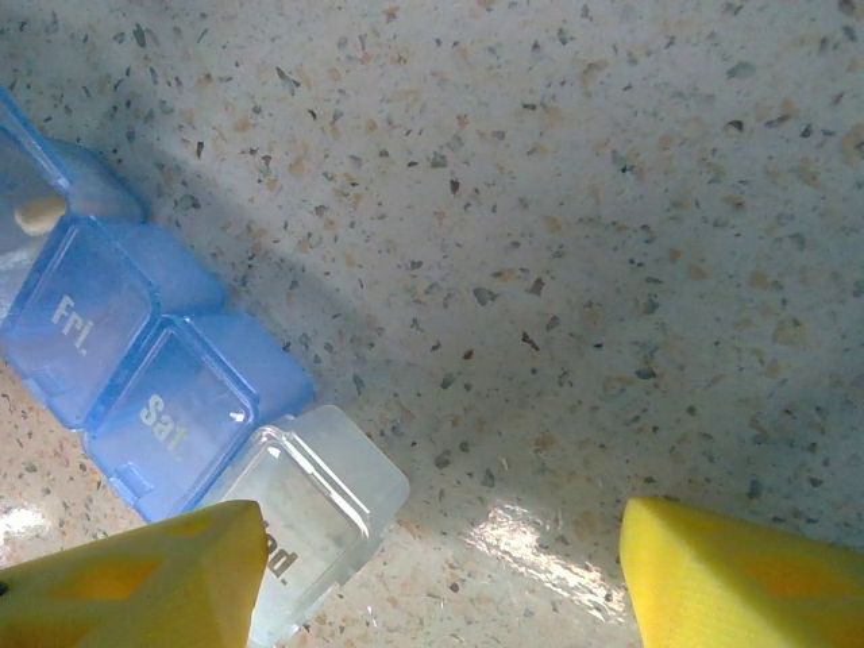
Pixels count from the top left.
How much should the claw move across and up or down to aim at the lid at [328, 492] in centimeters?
2.0 centimeters to the left and 0.4 centimeters up

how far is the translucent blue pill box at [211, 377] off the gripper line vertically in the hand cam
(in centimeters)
2.1 centimeters up

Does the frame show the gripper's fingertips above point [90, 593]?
yes

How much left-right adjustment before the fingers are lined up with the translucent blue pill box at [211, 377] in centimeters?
4.3 centimeters to the left

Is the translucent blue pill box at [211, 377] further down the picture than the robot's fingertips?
no

